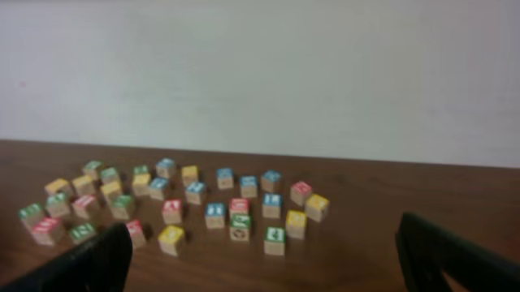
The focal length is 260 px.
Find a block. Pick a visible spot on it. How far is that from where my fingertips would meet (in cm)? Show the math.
Where the fingertips would meet: at (256, 241), depth ≈ 9.5 cm
Block: at (172, 239), depth ≈ 40.4 cm
Ahead = object depth - fingertip depth = 40.4 - 9.5 = 30.9 cm
Right of the fingertips ≈ -13.0 cm
Down from the fingertips ≈ 11.1 cm
Straight-line distance = √(ahead² + right² + down²) = √(30.9² + (-13.0)² + 11.1²) = 35.3 cm
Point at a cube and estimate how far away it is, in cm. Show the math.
Pixel: (215, 208)
Opposite edges: (215, 203), (215, 228)
Size in the image = 228 - 203 = 25 px
Real size ≈ 4.3 cm
Distance = focal length · real size / size in the image = 260 · 4.3 / 25 = 44.7 cm
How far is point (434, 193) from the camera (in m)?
0.529
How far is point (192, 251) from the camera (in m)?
0.422
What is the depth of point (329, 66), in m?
0.541
